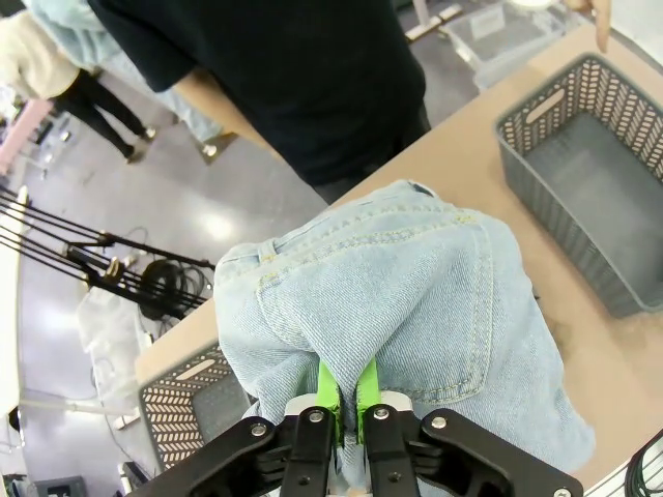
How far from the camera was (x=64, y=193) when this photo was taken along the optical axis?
305.2cm

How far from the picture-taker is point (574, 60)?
39.0 centimetres

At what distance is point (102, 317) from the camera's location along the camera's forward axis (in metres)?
2.08

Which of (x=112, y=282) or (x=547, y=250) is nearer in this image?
(x=547, y=250)

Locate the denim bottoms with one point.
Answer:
[414, 300]

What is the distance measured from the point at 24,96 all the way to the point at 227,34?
98.52 inches

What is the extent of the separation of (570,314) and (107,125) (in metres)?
2.88

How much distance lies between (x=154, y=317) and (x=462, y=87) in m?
2.00

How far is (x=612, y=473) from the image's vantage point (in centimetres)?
32.8

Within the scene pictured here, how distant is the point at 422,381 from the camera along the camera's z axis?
14.3 centimetres

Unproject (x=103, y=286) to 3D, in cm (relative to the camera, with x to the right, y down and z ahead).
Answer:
(-90.2, 13.7, 129.2)

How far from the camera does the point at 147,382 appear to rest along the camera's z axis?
52.6 centimetres

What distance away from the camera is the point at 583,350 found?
40.2cm

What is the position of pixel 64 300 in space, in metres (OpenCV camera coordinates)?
(-2.149, 0.397, 2.477)

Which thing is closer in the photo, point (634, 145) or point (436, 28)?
point (634, 145)

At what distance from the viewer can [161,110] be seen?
104.00 inches

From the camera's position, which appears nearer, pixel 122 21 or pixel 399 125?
pixel 122 21

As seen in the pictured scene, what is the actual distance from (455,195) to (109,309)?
224.9cm
